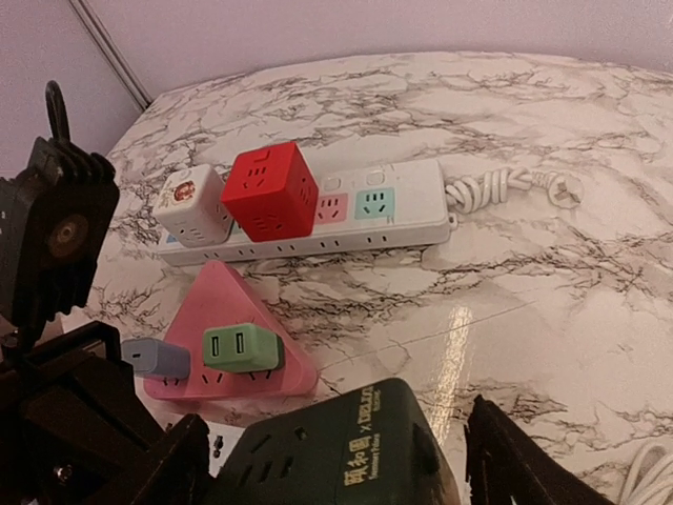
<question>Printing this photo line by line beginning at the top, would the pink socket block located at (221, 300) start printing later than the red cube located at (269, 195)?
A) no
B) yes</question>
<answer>B)</answer>
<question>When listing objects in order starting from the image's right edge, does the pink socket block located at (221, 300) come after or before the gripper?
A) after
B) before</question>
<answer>A)</answer>
